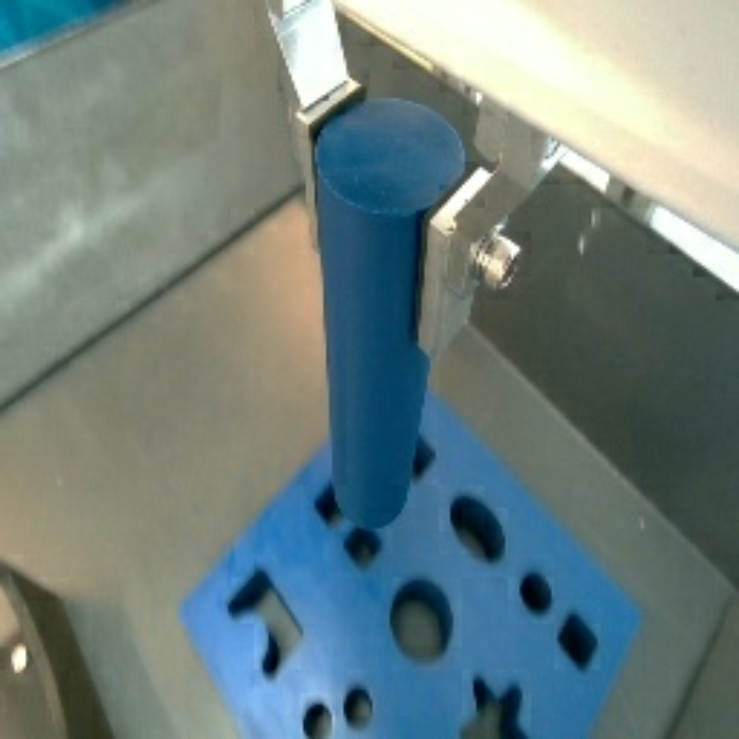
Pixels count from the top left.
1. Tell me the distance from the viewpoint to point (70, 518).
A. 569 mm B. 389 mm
B
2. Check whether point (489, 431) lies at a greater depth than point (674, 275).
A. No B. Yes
B
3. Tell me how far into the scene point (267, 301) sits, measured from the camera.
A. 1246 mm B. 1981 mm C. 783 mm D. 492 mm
D
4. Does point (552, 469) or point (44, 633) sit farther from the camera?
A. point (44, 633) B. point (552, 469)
B
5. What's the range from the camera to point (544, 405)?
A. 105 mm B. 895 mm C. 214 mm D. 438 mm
D
